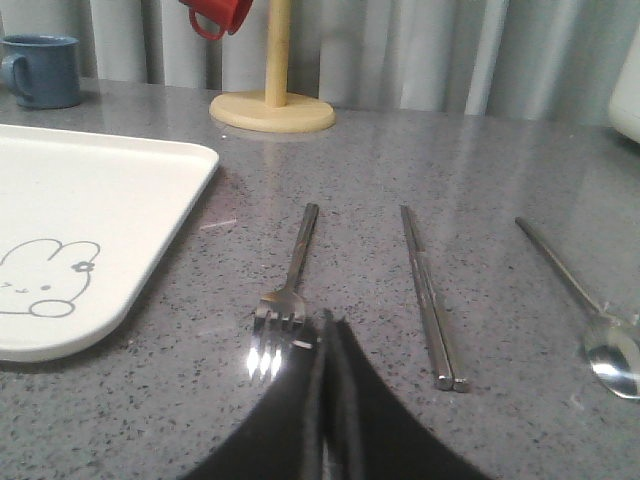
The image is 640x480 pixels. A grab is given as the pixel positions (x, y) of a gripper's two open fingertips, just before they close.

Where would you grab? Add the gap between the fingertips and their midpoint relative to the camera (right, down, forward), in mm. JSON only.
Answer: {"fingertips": [[232, 318], [326, 323]], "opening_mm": 46, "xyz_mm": [-18, 45, 243]}

